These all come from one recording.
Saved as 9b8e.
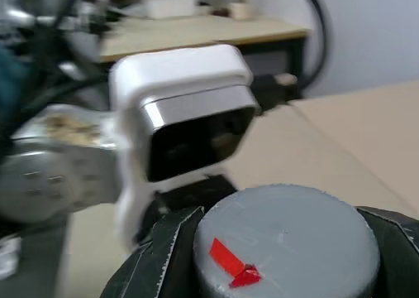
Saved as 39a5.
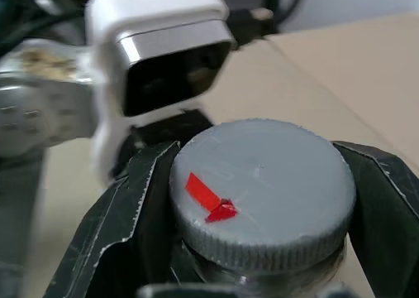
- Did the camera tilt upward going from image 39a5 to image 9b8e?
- Yes
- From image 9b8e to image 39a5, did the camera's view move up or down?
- Down
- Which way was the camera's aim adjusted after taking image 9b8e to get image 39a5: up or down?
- Down
